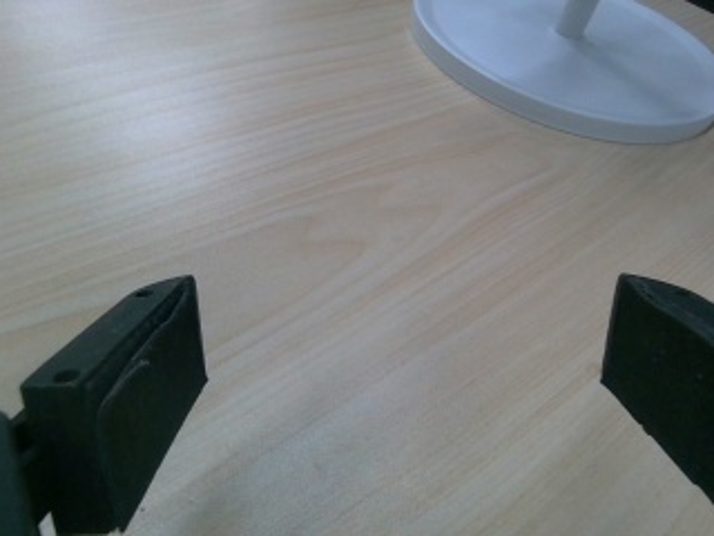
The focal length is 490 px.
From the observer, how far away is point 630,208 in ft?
0.740

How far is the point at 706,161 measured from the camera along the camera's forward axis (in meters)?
0.262

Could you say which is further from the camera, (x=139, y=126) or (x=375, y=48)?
(x=375, y=48)

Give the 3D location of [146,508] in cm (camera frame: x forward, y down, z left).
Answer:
(12.1, 6.0, 5.3)

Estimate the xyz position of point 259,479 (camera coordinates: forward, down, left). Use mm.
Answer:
(129, 56, 26)

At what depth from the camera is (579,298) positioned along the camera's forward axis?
0.610 ft

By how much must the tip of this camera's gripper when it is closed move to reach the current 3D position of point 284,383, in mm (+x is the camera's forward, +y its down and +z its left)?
(33, 27, 32)

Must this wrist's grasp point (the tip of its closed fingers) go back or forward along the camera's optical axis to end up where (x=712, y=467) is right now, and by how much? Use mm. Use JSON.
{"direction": "back", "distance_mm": 44}

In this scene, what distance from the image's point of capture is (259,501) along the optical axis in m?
0.125

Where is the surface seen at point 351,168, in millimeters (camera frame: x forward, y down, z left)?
(214, -44, 2)

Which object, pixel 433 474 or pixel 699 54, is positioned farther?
pixel 699 54

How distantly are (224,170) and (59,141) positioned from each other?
6.9 centimetres

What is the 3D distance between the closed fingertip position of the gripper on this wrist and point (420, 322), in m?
0.057

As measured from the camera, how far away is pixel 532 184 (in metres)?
0.226

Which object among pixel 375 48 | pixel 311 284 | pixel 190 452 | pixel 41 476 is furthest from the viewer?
pixel 375 48

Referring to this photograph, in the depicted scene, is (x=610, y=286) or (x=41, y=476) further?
(x=610, y=286)

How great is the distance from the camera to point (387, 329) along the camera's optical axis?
16.5 centimetres

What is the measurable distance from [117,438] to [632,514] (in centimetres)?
14.0

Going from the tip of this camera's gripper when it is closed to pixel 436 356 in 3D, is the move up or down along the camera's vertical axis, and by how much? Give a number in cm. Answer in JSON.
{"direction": "down", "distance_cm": 2.2}

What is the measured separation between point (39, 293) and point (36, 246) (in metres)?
0.020

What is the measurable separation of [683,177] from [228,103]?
0.233 m

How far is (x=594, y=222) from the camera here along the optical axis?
216 mm

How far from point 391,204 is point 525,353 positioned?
8.0 cm

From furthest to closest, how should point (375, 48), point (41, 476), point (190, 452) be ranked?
1. point (375, 48)
2. point (190, 452)
3. point (41, 476)

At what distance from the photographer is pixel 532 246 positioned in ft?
0.655

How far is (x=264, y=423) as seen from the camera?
0.138m

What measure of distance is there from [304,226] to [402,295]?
4.7cm
